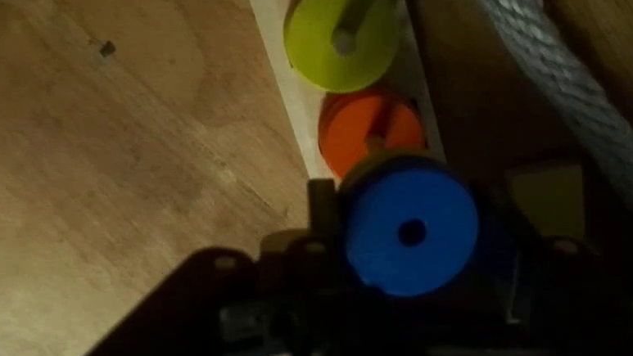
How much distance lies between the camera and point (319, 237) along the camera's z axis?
0.13m

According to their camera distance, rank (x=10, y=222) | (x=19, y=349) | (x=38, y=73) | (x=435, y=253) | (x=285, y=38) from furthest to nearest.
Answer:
(x=19, y=349) > (x=10, y=222) > (x=38, y=73) > (x=285, y=38) > (x=435, y=253)

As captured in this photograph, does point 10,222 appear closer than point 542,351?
No

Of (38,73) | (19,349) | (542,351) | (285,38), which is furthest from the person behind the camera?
(19,349)

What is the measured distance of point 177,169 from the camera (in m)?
0.24

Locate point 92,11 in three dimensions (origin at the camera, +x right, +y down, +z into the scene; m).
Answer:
(-0.083, -0.061, 0.216)

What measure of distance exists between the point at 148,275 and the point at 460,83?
0.15m

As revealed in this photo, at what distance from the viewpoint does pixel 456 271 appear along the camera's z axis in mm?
160

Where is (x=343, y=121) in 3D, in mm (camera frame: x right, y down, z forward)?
(9, -19, 202)

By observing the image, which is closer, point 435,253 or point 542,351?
point 542,351

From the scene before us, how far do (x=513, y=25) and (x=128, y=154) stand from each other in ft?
0.51

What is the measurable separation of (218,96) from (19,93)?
7.6 cm

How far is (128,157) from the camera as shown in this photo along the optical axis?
239 millimetres

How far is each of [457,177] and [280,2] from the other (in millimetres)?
97

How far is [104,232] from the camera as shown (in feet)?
0.82

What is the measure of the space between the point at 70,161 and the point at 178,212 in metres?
0.05

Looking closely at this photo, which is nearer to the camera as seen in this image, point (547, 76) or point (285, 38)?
point (285, 38)

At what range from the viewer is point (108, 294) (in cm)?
26.3

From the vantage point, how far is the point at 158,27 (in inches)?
8.65

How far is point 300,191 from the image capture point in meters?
0.25

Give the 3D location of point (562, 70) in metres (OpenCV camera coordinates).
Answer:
(0.090, -0.040, 0.223)

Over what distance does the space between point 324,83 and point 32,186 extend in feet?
0.45

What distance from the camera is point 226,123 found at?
0.774 feet
